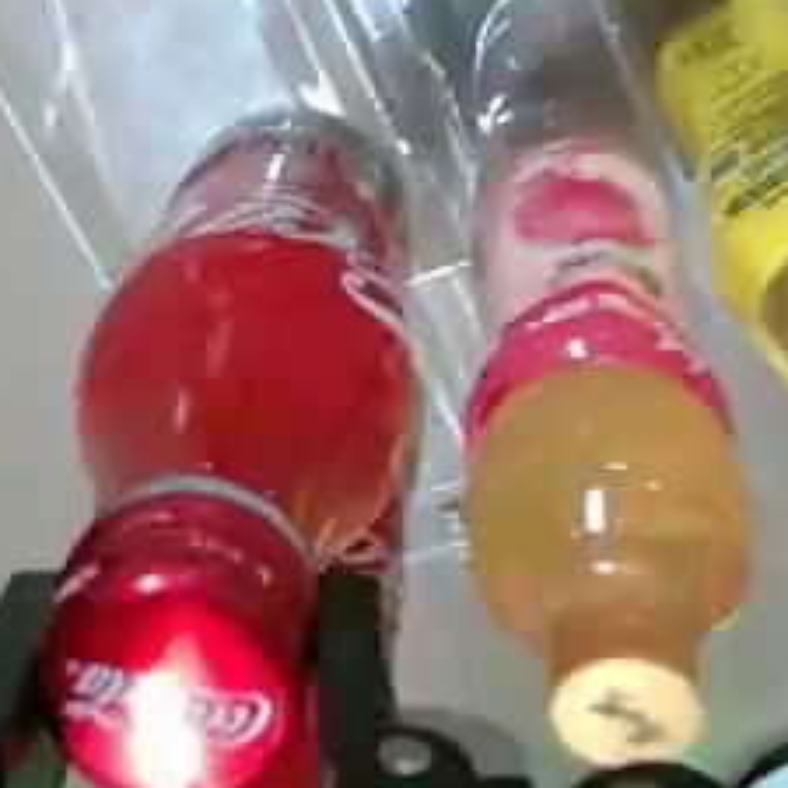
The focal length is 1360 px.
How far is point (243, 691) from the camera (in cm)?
12.8
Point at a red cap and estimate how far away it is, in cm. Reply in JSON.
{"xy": [187, 586], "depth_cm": 12.9}
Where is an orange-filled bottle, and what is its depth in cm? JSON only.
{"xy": [607, 513], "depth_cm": 29.5}
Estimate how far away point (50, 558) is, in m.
0.664
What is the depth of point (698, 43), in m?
0.474
